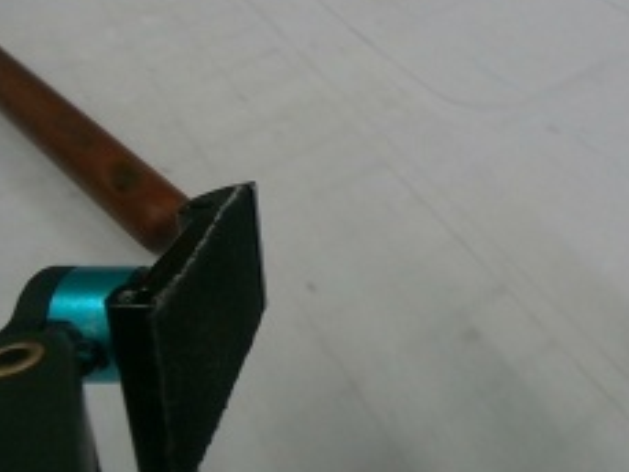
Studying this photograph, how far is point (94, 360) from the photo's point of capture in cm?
7.6

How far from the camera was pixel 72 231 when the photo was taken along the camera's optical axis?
0.19 m

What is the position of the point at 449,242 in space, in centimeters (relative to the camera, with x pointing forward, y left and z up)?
(16.8, -3.9, -0.2)

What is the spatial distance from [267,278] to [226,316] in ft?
0.26

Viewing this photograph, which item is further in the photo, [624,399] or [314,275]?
[314,275]

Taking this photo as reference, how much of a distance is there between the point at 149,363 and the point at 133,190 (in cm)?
11.0

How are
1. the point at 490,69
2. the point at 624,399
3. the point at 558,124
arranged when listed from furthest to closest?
the point at 490,69 > the point at 558,124 > the point at 624,399

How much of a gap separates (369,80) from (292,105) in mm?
30

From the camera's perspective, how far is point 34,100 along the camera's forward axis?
203 millimetres

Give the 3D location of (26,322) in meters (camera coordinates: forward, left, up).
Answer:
(0.079, 0.035, -0.010)

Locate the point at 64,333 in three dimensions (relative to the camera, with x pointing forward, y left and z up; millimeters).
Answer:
(73, 28, -11)

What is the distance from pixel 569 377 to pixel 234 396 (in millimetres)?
81

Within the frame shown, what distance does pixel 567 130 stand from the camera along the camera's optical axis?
0.19m

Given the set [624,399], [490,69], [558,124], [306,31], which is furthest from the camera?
[306,31]

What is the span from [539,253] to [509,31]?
11.2 cm

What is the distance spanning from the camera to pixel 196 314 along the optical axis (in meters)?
0.08

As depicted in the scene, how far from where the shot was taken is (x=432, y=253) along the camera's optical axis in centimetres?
16.7

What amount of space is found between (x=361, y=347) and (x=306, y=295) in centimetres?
2.2

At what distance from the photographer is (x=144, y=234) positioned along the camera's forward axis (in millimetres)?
170

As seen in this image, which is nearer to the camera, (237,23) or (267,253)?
(267,253)

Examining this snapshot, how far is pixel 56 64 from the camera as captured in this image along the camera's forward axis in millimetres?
249

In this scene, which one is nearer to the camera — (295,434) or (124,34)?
(295,434)

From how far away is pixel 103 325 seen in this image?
77 mm
